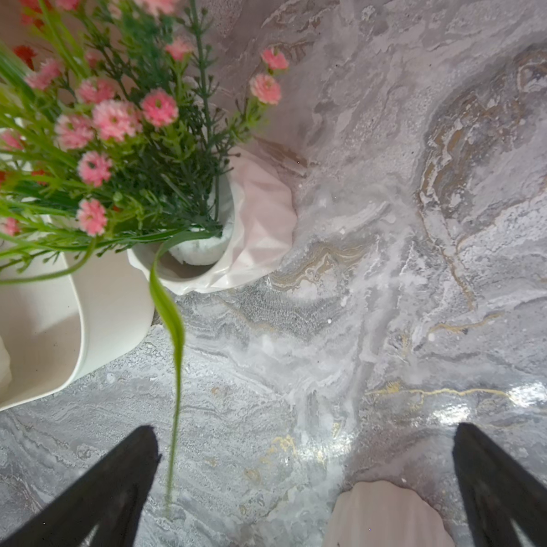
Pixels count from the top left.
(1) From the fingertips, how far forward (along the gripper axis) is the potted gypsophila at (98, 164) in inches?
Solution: 1.3 inches.
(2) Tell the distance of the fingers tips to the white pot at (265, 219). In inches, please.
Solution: 4.6 inches.
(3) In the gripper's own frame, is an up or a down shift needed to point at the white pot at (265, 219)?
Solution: Up.
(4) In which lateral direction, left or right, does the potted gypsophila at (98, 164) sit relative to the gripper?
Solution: Left.
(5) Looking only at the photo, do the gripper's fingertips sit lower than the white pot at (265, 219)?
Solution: Yes.
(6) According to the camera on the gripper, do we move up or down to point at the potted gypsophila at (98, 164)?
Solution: Up.
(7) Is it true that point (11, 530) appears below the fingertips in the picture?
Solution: Yes.
